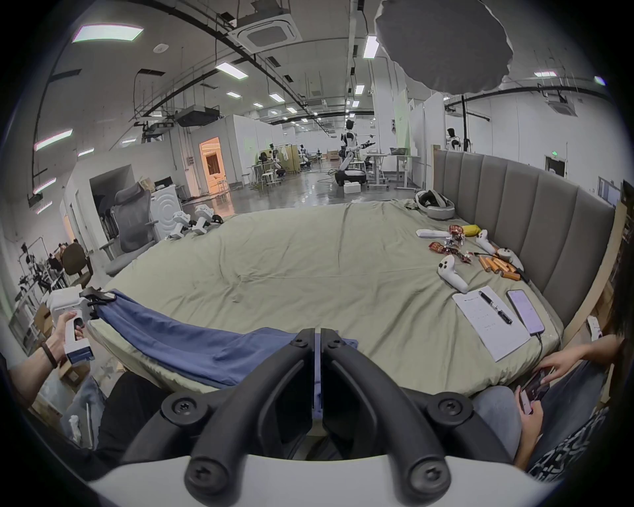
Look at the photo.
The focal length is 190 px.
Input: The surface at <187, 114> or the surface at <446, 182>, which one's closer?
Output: the surface at <446, 182>
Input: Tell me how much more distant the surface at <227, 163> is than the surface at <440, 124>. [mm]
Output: 4463 mm
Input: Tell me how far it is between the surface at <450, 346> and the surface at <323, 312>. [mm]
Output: 292 mm
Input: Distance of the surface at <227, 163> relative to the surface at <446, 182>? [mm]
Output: 7624 mm
